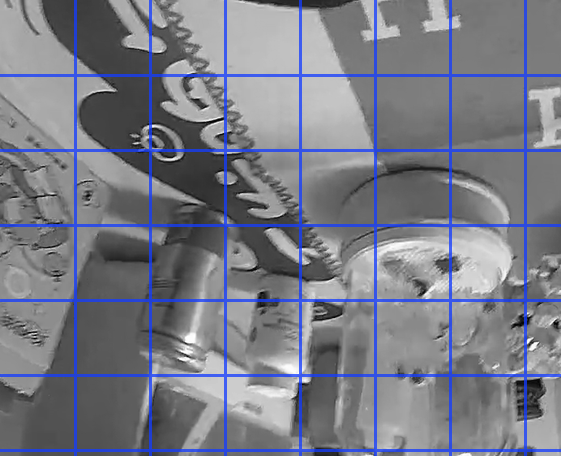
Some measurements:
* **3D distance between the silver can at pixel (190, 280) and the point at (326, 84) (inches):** 7
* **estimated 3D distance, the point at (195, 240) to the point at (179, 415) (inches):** 6
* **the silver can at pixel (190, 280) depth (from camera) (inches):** 14
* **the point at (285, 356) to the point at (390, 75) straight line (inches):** 10
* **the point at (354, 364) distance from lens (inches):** 11
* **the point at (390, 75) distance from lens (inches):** 9
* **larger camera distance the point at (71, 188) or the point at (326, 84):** point at (71, 188)
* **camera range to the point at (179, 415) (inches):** 16
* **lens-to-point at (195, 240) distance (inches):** 14
